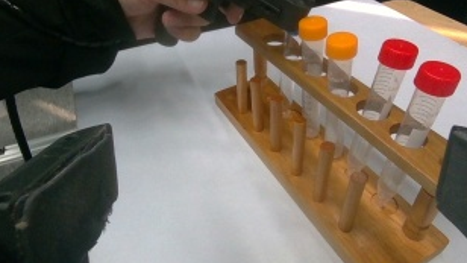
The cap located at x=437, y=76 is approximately 20mm in width.
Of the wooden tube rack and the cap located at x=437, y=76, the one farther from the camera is the wooden tube rack.
